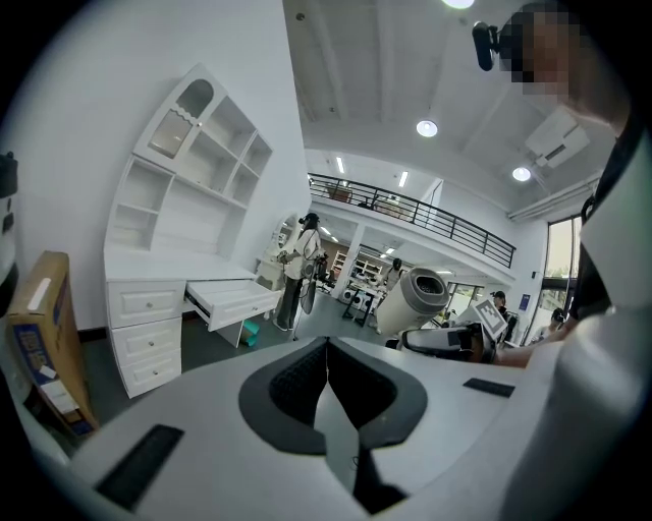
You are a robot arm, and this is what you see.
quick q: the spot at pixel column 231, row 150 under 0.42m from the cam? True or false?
false
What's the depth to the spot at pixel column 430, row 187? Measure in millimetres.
Its depth is about 4846mm.
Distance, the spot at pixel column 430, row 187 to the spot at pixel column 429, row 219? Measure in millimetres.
Close to 1878mm.
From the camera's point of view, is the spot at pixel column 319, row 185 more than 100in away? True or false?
true
